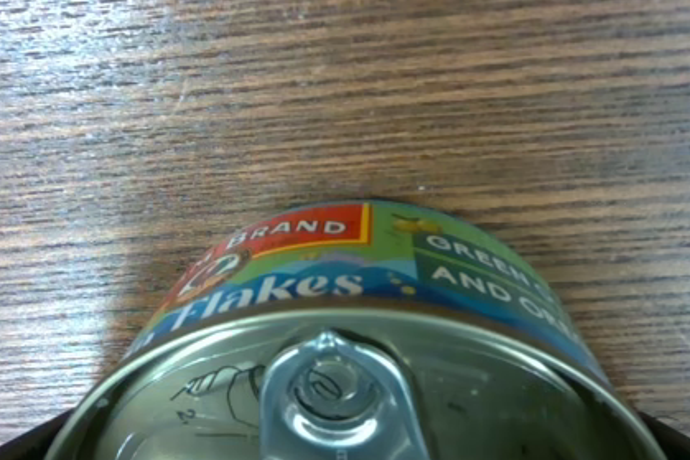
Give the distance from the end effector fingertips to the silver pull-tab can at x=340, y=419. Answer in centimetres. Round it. 3
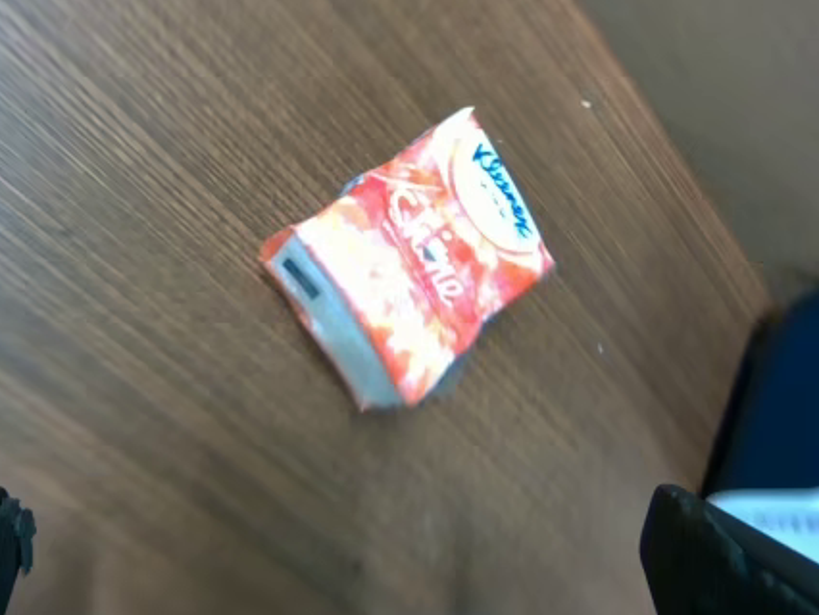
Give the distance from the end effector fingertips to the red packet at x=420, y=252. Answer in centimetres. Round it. 8
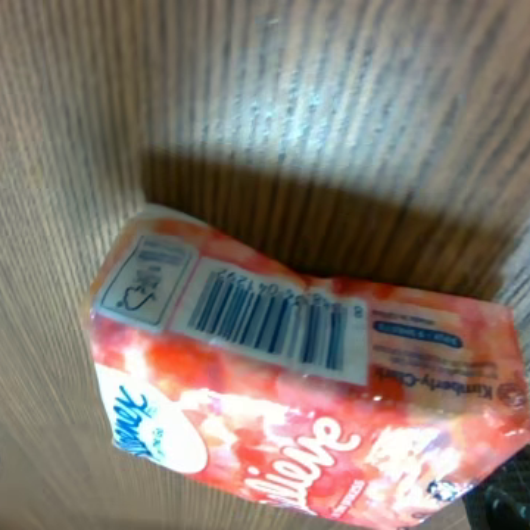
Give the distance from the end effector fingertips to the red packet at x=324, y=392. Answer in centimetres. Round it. 3
